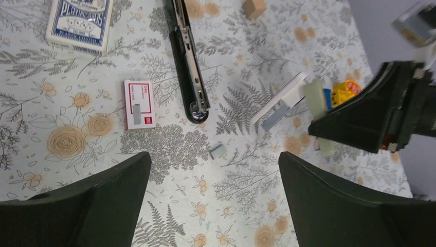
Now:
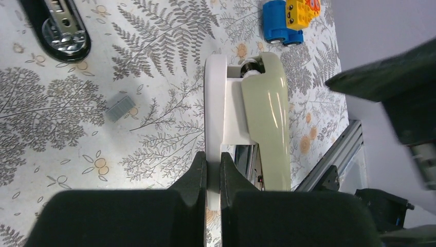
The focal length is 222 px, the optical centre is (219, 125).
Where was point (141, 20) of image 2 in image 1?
[234, 102]
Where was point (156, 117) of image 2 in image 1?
[236, 160]
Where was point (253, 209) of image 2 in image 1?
on the gripper
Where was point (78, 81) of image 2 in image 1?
[199, 133]
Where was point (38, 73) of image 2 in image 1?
[182, 127]
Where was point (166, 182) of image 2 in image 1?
[238, 207]
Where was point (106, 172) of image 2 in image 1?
[204, 190]
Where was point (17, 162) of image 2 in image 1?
[166, 173]
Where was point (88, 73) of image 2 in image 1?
[204, 129]
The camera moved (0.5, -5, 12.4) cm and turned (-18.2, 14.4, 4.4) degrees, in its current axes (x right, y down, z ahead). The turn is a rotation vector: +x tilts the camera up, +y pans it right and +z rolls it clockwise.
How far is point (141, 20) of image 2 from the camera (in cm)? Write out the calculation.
In image 1: (234, 102)
Lens distortion: small
Corrected for the turn = (234, 102) rotated by (18.2, -14.4, -4.4) degrees = (171, 25)
Parallax in x = 171 − 141 = 30 px
Pixels from centre = 171 − 219 = -48 px
Depth = (focal length × move right − pixels from centre × move ahead) ÷ parallax = (222 × 0.5 − (-48) × 12.4) ÷ 30 = (111 − (-595.2)) ÷ 30 = 706.2 ÷ 30 = 23.5 cm
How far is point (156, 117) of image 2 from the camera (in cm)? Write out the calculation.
In image 1: (236, 160)
Lens distortion: small
Corrected for the turn = (236, 160) rotated by (18.2, -14.4, -4.4) degrees = (179, 89)
Parallax in y = 89 − 117 = -28 px
Pixels from centre = 89 − 125 = -36 px
Depth = (focal length × move down − pixels from centre × move ahead) ÷ parallax = (222 × (-5) − (-36) × 12.4) ÷ (-28) = (-1110 − (-446.4)) ÷ (-28) = -663.6 ÷ (-28) = 23.7 cm
